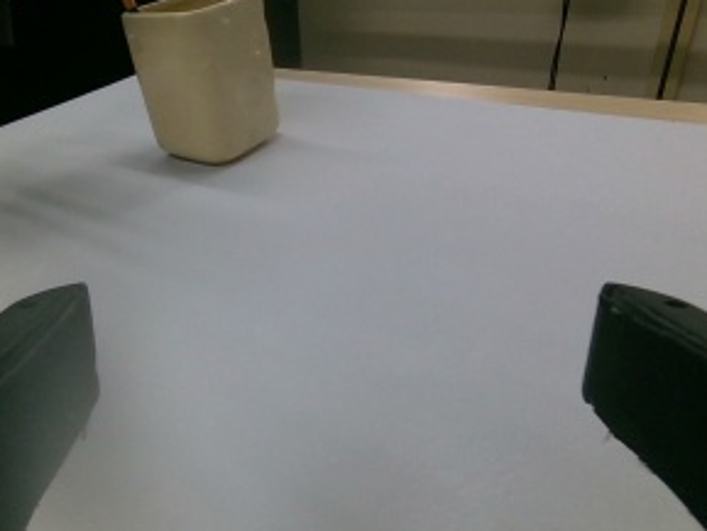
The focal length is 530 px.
Looking at this photo, what's the depth of pixel (573, 297) in centimeters? No need to be exact. Say it as you would aloud.
Answer: Twenty-five centimetres.
Looking at this photo, what's the depth of pixel (30, 91) in centimeters? No need to be exact. Say it as you would aloud.
Answer: Seventy-seven centimetres.
Looking at this photo, what's the depth of pixel (187, 130) in centimeters? No need to be exact. Say it as you would aloud.
Answer: Thirty-eight centimetres.
Looking at this photo, what's the depth of pixel (527, 368) in centimeters? No need to be exact. Say it as you would aloud.
Answer: Twenty-one centimetres.
Looking at this photo, what's the depth of pixel (698, 192) in centimeters? No need to be exact. Say it as you would aloud.
Answer: Thirty-one centimetres.
Looking at this photo, what's the depth of pixel (23, 199) in centimeters? No need to be exact. Say it as you would aloud.
Answer: Thirty-eight centimetres.
I'd like to know the distance between pixel (698, 192) and pixel (30, 91). Give it in centimeters. No need to be exact. Say it as you would aloud.
Answer: Eighty-six centimetres.
